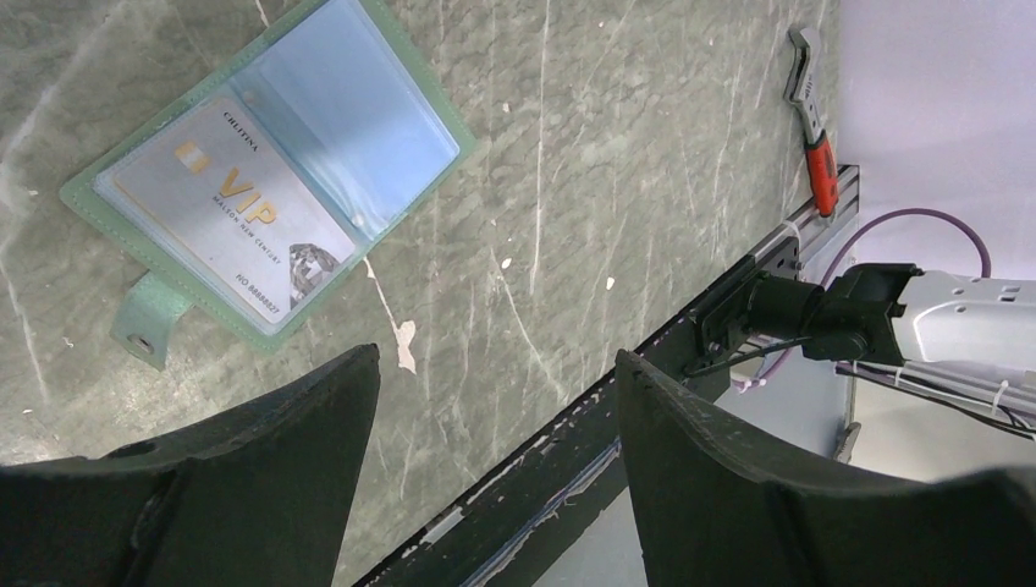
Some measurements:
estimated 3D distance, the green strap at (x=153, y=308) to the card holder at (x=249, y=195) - 6.3 centimetres.
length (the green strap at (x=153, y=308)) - 3.2 centimetres.
